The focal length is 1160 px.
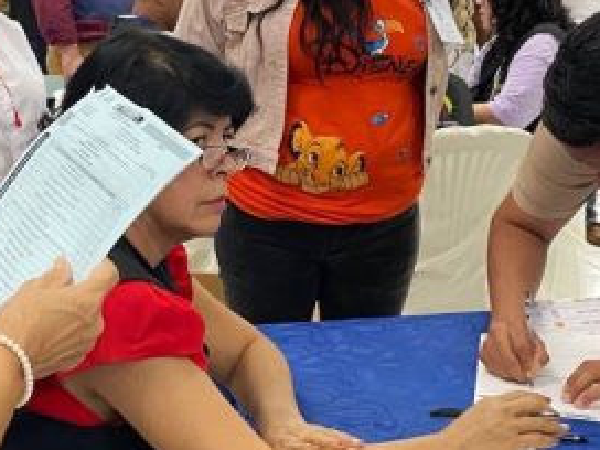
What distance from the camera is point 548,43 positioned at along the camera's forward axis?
354 cm

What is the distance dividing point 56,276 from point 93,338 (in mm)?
62

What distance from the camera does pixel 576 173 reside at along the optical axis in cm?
166

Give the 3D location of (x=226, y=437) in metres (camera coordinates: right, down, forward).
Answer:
(-0.08, 0.22, 1.18)

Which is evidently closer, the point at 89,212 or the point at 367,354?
the point at 89,212

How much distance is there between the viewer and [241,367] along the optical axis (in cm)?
147

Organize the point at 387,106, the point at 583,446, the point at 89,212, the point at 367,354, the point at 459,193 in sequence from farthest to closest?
the point at 459,193
the point at 387,106
the point at 367,354
the point at 583,446
the point at 89,212

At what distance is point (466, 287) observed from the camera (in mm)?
2881

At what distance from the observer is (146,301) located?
1.18 metres

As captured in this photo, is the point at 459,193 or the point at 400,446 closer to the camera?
the point at 400,446

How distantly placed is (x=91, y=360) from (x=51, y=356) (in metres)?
0.24

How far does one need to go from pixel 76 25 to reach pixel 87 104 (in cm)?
315

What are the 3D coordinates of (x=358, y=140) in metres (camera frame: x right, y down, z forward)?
(0.10, -0.15, 2.07)

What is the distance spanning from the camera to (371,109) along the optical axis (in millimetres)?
2082

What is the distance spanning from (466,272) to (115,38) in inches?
64.7

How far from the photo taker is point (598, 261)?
4679mm

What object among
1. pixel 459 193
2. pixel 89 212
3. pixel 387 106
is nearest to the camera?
pixel 89 212

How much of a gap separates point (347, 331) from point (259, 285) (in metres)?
0.46

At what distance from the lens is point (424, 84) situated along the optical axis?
7.01 ft

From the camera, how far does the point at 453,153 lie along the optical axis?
276 cm

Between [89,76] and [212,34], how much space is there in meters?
0.80

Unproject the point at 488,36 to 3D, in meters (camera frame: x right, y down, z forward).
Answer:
(0.69, -0.70, 4.39)
